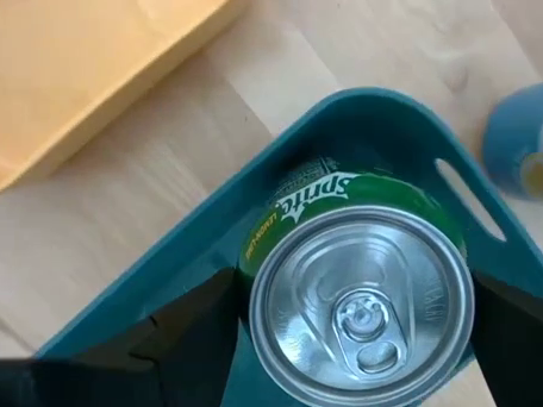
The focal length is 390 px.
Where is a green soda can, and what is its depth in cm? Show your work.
Location: (353, 265)
Endpoints: (251, 303), (465, 265)
Apparent size = sqrt((465 - 251)**2 + (303 - 265)**2) = 217 px
Real size ~ 5.0 cm
Depth = focal length * real size / apparent size = 390 * 5.0 / 217 = 9.0 cm
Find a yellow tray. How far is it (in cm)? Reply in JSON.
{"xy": [48, 63], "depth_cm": 19.8}
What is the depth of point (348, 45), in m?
0.210
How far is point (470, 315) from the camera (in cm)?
9.0
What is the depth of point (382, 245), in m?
0.087
